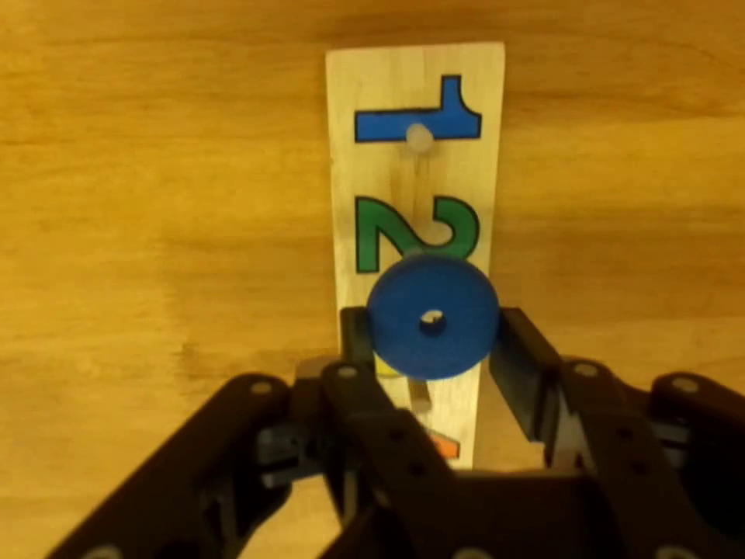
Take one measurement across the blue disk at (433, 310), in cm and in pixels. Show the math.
True span ≈ 3.6 cm
Edge pixels: (425, 254), (443, 377)
Span in the image = sqrt((443 - 425)^2 + (377 - 254)^2) = 124 px
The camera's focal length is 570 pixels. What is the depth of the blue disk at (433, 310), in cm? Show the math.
Distance = focal length * true span / span in the image = 570 * 3.6 / 124 = 16.5 cm
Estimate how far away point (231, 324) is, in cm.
22.1
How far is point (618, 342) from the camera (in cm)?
22.3
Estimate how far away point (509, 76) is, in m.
0.181
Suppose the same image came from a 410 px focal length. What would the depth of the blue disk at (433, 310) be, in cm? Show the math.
Distance = focal length * true span / span in the image = 410 * 3.6 / 124 = 11.9 cm
